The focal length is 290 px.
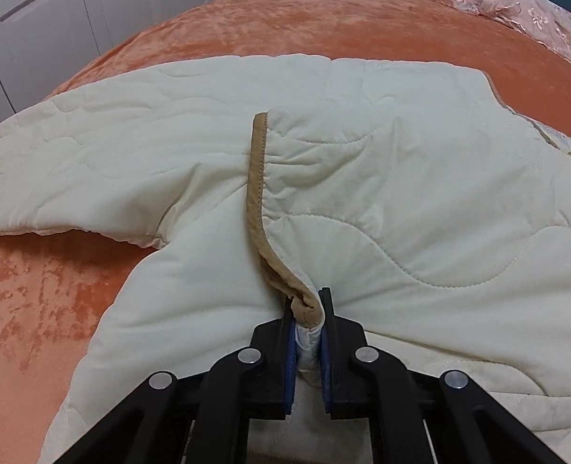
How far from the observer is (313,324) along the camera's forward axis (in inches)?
3.87

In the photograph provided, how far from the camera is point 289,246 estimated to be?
0.12 m

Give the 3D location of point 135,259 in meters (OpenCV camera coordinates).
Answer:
(-0.082, 0.015, 0.143)

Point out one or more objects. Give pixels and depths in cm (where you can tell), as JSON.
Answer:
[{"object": "cream quilted jacket", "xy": [402, 181], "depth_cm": 13.2}, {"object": "orange bed cover", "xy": [25, 295]}]

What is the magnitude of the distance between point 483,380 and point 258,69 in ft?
0.78

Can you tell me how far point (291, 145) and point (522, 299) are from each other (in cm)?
13.6

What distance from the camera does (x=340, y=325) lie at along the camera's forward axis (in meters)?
0.09

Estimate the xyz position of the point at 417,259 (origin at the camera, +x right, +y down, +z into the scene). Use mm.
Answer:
(56, 12, 114)

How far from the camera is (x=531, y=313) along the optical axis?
95mm

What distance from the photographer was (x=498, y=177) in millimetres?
134

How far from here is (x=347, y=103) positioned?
0.546 feet

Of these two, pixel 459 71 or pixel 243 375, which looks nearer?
pixel 243 375

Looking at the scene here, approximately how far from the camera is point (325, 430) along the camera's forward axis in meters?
0.08

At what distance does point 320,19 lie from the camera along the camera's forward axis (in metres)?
0.39

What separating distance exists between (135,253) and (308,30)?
0.38 meters

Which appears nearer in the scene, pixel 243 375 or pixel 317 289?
pixel 243 375

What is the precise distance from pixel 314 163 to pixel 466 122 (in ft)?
0.43
